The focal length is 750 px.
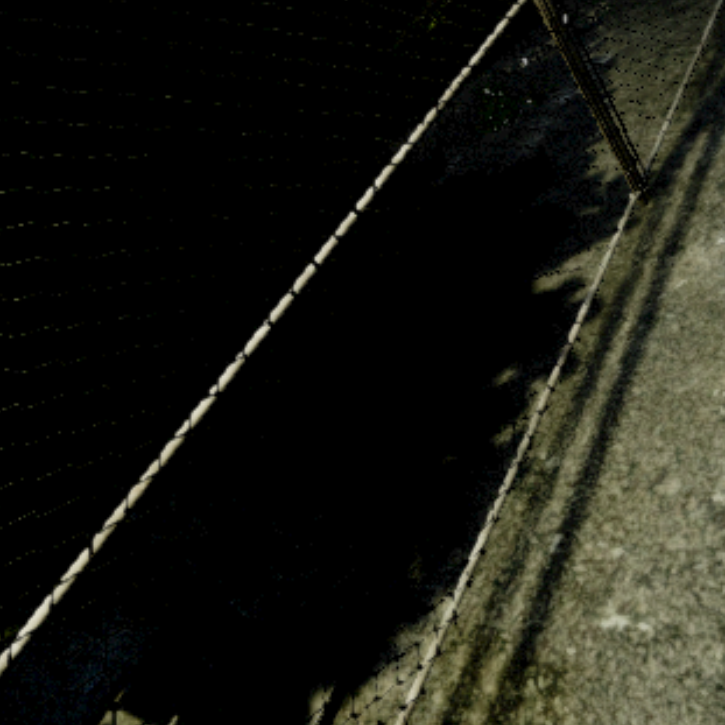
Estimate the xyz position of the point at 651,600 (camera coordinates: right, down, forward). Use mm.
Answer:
(1066, 852, 2692)

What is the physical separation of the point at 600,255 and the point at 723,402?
1.49 metres

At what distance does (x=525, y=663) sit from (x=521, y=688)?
9 cm

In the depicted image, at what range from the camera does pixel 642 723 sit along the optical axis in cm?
255

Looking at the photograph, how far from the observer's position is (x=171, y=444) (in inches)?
90.5

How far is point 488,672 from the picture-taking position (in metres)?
2.91

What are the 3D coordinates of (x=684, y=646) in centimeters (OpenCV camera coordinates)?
(113, 98, 258)

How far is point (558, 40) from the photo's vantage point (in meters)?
3.74

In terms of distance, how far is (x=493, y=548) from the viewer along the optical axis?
3.29 meters

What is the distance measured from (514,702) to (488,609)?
40cm

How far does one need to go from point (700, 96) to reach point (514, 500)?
10.9 ft

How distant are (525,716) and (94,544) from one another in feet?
5.28

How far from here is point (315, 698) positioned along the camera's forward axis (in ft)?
10.7

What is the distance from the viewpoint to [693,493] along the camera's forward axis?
287 cm

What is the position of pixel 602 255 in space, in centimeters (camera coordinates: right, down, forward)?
(145, -65, 426)

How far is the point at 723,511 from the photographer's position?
8.99 ft

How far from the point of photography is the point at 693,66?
4.97 metres
